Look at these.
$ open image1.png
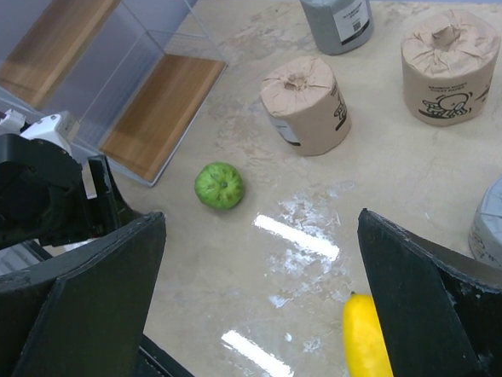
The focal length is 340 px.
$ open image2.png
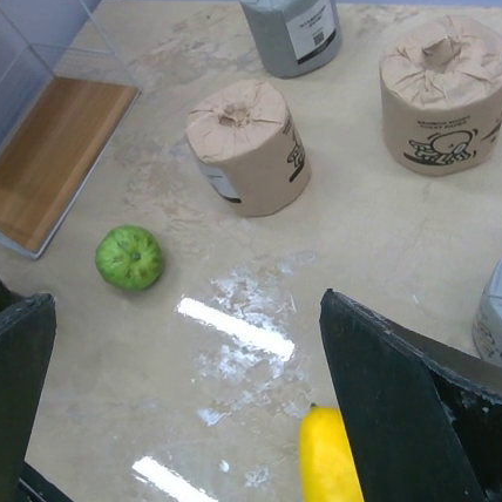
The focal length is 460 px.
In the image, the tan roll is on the right.
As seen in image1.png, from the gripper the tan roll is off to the right.
